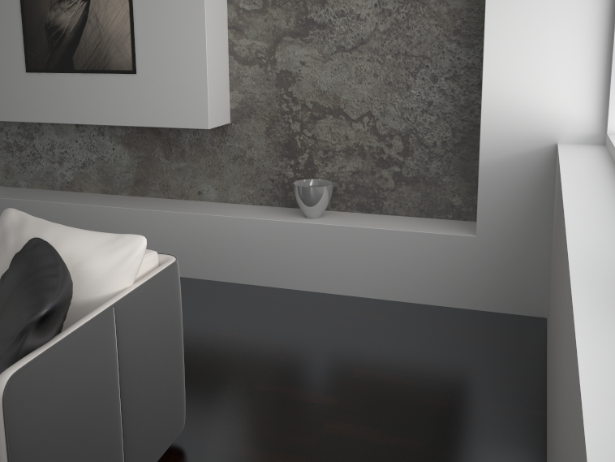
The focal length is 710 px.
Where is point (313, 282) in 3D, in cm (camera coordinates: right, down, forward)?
(3, 27, 392)

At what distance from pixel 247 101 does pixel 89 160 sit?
3.82ft

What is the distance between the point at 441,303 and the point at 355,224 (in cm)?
60

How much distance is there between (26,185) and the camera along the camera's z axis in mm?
4710

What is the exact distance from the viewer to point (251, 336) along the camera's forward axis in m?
3.38

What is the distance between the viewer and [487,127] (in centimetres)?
342

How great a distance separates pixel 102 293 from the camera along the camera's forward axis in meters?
2.10

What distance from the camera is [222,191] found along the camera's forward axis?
14.0 ft

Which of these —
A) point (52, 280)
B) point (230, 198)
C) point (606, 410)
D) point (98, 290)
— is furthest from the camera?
point (230, 198)

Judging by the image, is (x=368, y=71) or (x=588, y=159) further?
(x=368, y=71)

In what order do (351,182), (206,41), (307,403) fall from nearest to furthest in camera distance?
(307,403) < (206,41) < (351,182)

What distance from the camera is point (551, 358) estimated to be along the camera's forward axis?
101 inches

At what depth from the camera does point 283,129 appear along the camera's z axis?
4.04 m

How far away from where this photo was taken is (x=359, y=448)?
2.51m

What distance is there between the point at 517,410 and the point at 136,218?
2.40m

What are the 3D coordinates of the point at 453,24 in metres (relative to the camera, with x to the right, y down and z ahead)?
(0.75, -1.06, 3.60)

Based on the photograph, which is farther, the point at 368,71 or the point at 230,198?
the point at 230,198

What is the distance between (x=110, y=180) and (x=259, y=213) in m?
1.09

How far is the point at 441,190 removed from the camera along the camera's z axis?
385 centimetres

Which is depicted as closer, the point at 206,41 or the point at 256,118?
the point at 206,41

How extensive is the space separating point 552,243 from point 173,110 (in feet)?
6.88

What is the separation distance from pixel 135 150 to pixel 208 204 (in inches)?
23.4

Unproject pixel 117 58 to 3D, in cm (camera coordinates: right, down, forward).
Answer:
(-107, -97, 394)
